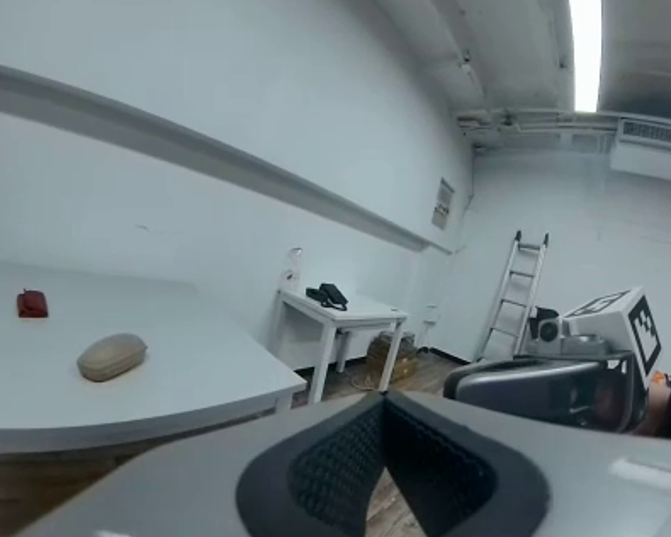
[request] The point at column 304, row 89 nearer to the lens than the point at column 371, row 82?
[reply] Yes
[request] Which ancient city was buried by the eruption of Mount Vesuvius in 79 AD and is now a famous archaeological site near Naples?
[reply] The city was Pompeii.
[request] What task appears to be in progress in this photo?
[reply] A gripper appears to be positioned near a table with small items on it, possibly to handle them, although the exact task is not clear.
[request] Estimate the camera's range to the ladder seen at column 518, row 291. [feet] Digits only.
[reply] 7.4
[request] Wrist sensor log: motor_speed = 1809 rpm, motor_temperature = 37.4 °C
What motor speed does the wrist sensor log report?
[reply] The reported motor speed is 1809 rpm.
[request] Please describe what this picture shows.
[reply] The picture shows a room with white walls, in which a white table in the foreground holds a beige case and a small red item, while a smaller table with a dark object on it, a leaning ladder and a device bearing black-and-white markers appear further back.
